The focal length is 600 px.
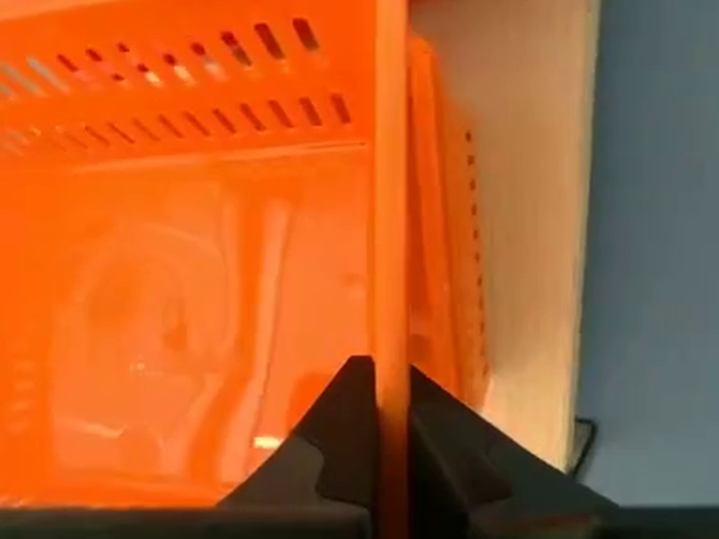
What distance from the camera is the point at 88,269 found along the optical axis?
7.83 inches

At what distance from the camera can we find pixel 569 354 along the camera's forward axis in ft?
0.651

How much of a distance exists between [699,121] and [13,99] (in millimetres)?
207

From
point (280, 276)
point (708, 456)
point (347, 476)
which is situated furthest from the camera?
point (708, 456)

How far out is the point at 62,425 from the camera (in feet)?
0.640

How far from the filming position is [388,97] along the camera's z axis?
3.72 inches

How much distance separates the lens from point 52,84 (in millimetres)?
151

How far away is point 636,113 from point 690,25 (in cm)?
2.9

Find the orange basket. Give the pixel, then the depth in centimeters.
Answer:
(82, 300), 19.9 centimeters

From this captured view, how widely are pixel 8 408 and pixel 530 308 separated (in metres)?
0.181

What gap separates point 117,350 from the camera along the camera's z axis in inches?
7.64

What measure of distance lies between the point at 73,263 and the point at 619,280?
19.1cm

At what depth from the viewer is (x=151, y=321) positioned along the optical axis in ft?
0.631

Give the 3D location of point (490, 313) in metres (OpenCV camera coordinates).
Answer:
(0.044, 0.015, 0.206)

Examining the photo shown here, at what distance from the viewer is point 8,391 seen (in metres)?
0.200

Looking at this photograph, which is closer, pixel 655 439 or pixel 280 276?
pixel 280 276

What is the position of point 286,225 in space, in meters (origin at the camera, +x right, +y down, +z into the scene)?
(-0.023, -0.014, 0.184)

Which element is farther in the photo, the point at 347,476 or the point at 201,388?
the point at 201,388
